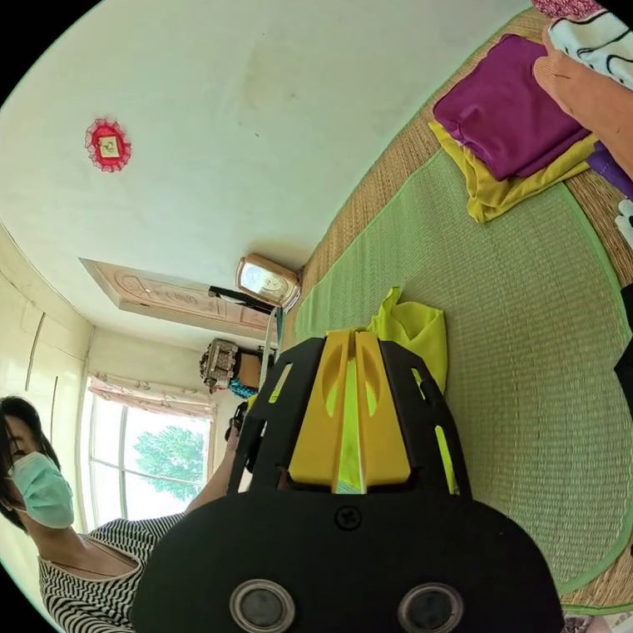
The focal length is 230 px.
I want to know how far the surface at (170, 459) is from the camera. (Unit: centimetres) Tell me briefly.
From the viewpoint of this photo, the surface at (170, 459) is 316.6 cm away.

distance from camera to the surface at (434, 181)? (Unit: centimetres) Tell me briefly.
The z-distance from the camera to the surface at (434, 181) is 46.5 cm.

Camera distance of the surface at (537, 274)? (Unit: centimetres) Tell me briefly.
The surface at (537, 274) sits 21.5 cm from the camera.

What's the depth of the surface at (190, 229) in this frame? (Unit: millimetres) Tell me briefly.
The camera is separated from the surface at (190, 229) by 1272 mm.

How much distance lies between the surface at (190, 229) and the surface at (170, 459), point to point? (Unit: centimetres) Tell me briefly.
distance from the surface at (190, 229) to the surface at (170, 459) is roughly 397.3 cm

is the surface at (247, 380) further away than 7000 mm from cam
No.

